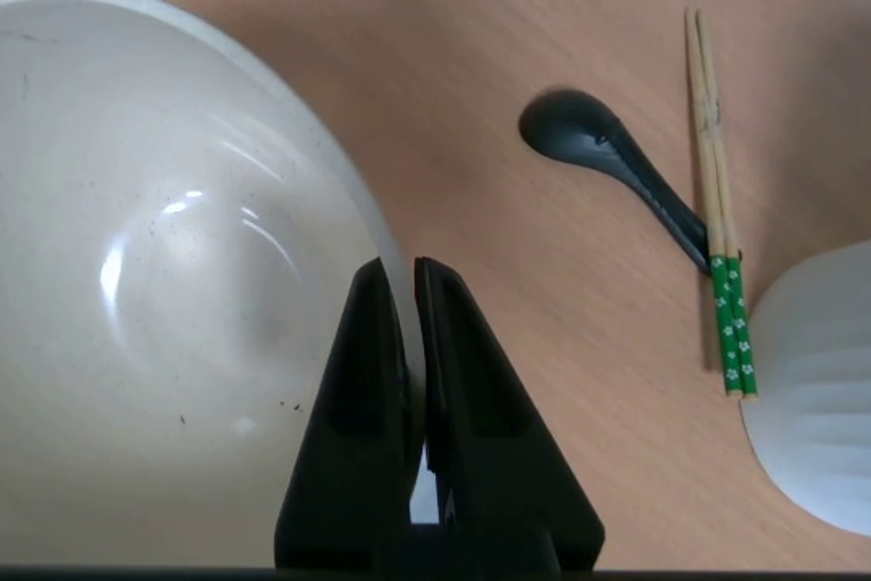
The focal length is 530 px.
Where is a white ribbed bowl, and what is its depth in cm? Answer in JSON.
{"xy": [829, 402], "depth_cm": 22.4}
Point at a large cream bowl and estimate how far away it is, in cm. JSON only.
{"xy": [95, 276], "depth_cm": 16.4}
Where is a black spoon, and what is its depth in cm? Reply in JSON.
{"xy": [612, 146], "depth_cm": 26.8}
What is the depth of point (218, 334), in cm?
16.8
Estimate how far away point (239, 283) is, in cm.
16.4
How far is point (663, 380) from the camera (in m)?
0.272
